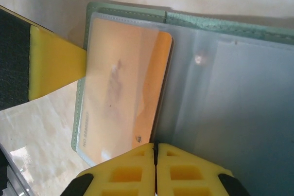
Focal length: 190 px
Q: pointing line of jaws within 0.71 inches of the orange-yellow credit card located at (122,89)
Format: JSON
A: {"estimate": false}
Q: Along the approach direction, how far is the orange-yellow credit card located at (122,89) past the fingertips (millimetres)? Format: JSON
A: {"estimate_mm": 21}
